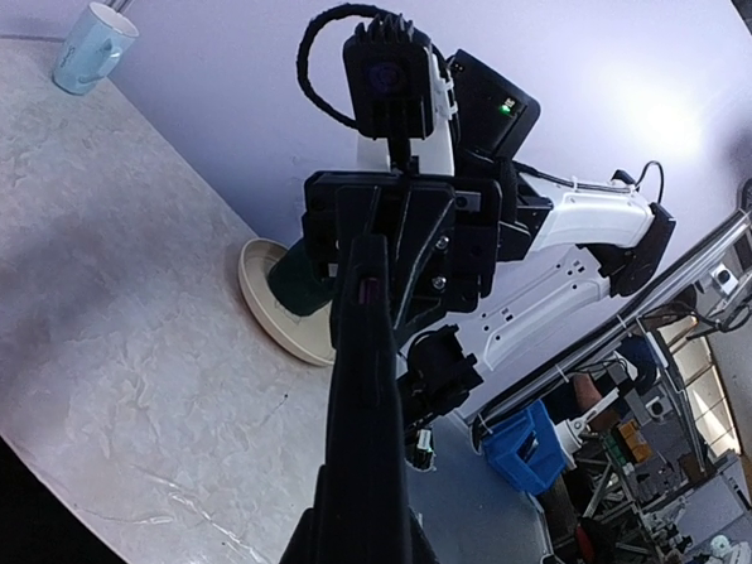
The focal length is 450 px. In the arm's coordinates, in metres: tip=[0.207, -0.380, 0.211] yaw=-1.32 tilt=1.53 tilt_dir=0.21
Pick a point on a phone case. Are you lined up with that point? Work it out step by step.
Phone case: at (28, 512)
Spot straight below the gripper: below the picture
Error right in the picture ~ -0.056 m
Error up in the picture ~ 0.044 m
Picture right, in the arm's axes = (cos(yaw), sin(yaw)) = (cos(-1.32), sin(-1.32)) = (0.248, -0.969)
Picture up, in the arm's axes = (-sin(yaw), cos(yaw)) = (0.969, 0.248)
Move = error right * picture right + error up * picture up = -0.056 * (0.248, -0.969) + 0.044 * (0.969, 0.248) = (0.029, 0.065) m
Goal = tip + move = (0.207, -0.380) + (0.029, 0.065) = (0.236, -0.315) m
Length of the move = sqrt(0.029**2 + 0.065**2) = 0.071 m
Lined up (within 0.02 m)? 0.071 >= 0.02, so no
